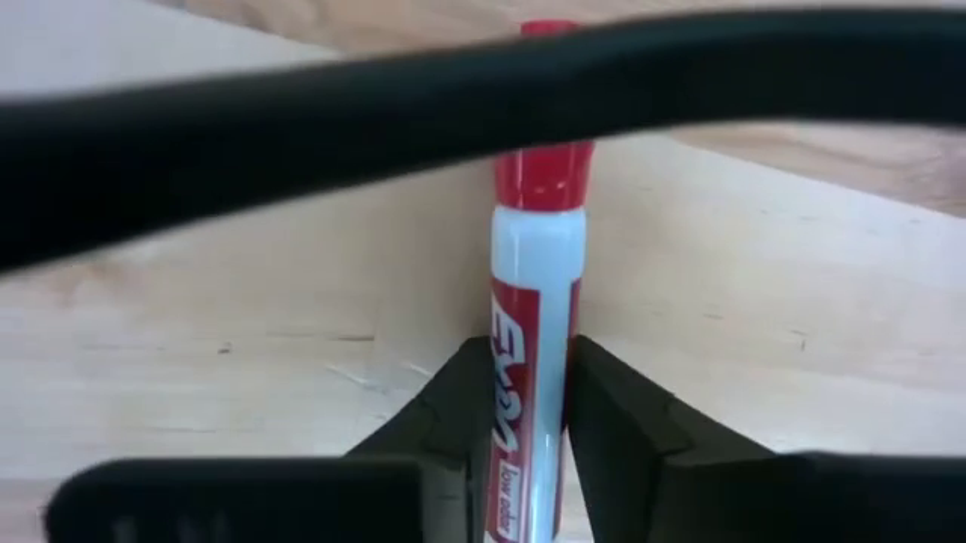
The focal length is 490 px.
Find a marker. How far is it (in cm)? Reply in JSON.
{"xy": [541, 172], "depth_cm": 7.6}
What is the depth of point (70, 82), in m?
0.07
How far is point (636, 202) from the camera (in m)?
0.08
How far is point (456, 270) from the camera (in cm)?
8.5
